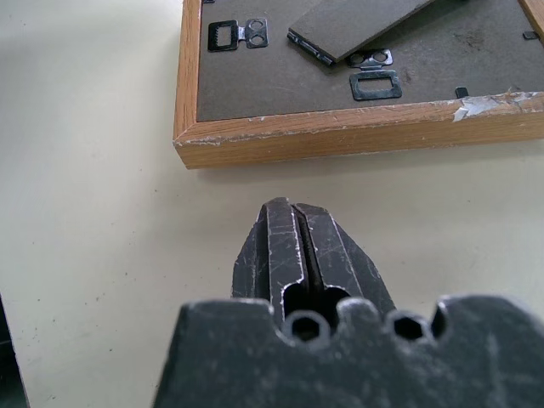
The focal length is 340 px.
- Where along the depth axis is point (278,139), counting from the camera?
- 13.3 centimetres
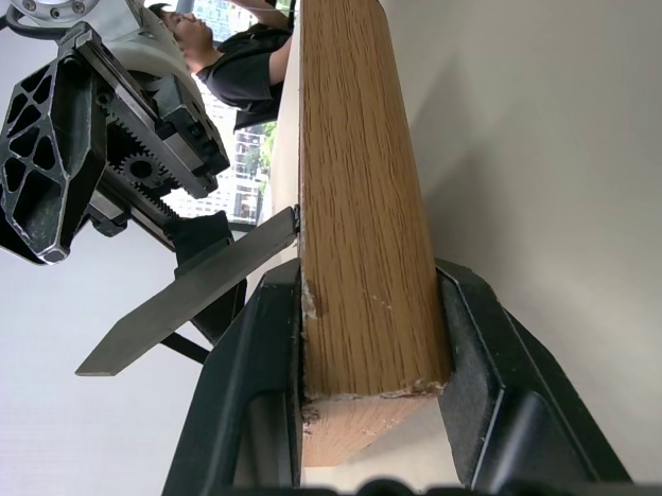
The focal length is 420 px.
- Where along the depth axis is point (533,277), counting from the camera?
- 8.5 centimetres
